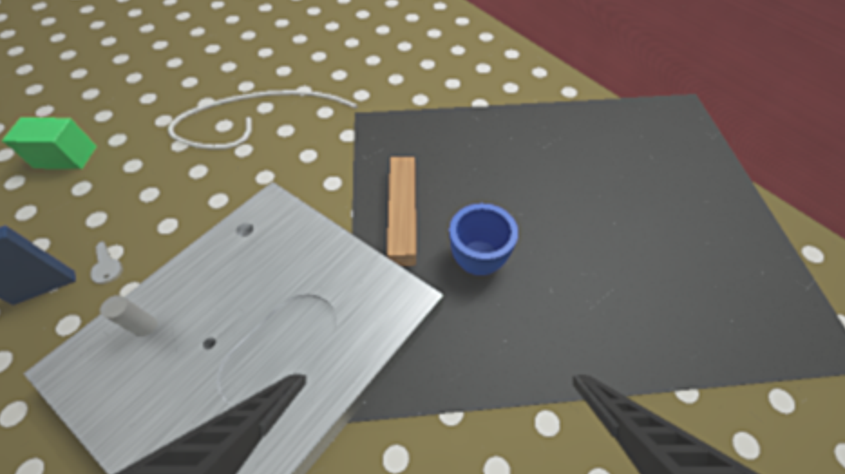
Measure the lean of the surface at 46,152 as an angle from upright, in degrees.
0
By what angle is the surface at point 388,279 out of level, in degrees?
0
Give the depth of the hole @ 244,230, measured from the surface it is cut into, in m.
0.009
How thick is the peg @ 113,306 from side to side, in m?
0.015
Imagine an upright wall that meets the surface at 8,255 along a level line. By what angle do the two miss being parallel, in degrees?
0
